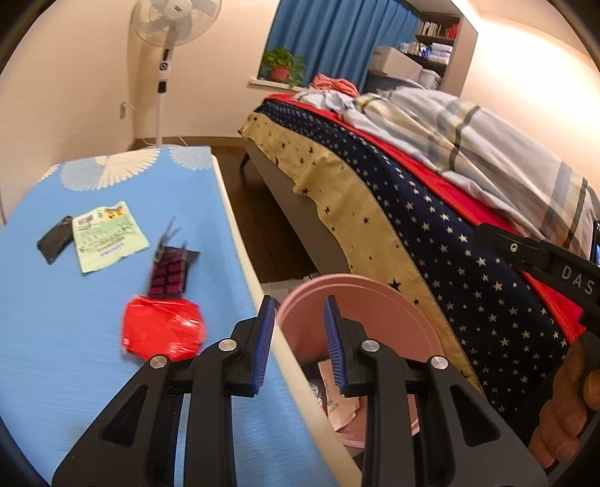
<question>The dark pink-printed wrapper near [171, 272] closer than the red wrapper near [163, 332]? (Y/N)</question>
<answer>N.</answer>
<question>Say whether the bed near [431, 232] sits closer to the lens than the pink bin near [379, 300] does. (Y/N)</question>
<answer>Y.</answer>
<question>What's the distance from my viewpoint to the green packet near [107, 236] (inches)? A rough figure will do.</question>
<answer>Approx. 9 inches.</answer>
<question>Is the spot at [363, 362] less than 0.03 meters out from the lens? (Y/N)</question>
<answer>N.</answer>
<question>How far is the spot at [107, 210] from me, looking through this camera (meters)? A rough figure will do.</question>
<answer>Approx. 0.25 meters.</answer>
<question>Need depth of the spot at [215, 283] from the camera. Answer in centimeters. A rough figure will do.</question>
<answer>Approx. 22 centimeters.</answer>
